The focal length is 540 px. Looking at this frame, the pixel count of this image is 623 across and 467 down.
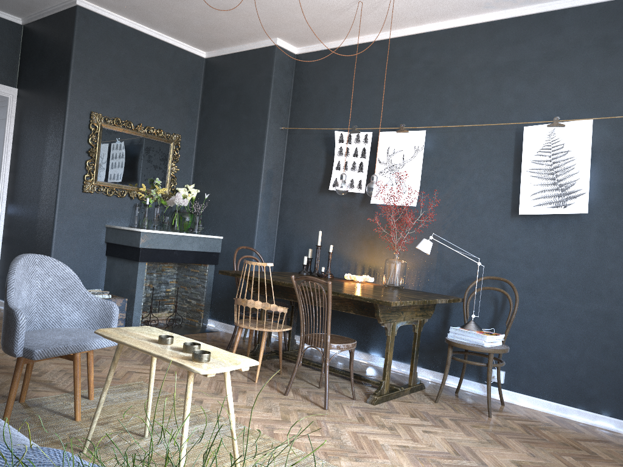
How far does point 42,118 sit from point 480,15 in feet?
13.5

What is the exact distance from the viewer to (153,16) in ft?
16.9

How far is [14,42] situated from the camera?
18.4 feet

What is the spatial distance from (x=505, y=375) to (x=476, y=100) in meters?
2.18

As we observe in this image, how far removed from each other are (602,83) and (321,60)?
2.63 meters

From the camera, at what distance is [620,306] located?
143 inches

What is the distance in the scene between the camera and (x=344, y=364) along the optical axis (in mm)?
4677

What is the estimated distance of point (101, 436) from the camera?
102 inches

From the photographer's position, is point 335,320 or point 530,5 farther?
point 335,320

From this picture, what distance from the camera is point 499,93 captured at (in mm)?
4249

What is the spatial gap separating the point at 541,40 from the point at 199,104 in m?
3.62

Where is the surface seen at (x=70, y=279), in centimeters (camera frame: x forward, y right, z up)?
(306, -137, -21)

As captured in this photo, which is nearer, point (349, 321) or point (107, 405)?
point (107, 405)

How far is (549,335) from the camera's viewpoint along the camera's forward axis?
3.91 m

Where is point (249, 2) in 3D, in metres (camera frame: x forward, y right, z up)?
(4.59, -0.53, 2.04)

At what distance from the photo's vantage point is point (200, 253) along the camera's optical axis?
5.54 meters

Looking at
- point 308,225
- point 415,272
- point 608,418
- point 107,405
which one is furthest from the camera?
point 308,225

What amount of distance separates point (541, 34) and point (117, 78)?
3838 millimetres

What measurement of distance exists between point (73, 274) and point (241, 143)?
9.52ft

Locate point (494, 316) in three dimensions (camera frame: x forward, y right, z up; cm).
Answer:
(417, 141, -57)

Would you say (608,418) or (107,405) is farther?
(608,418)

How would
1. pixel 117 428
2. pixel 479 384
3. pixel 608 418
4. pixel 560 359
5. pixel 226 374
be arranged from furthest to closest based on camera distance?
pixel 479 384, pixel 560 359, pixel 608 418, pixel 117 428, pixel 226 374

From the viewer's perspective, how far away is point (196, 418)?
297 centimetres
